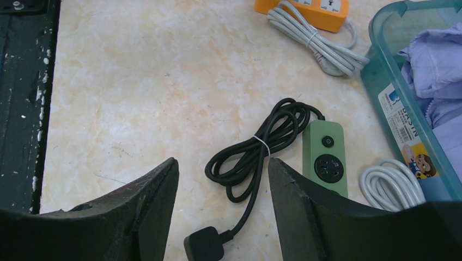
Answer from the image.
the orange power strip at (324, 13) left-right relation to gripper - right
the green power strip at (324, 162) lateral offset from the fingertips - 12 cm right
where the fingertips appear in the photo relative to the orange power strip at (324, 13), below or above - below
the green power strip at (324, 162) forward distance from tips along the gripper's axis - 8 cm
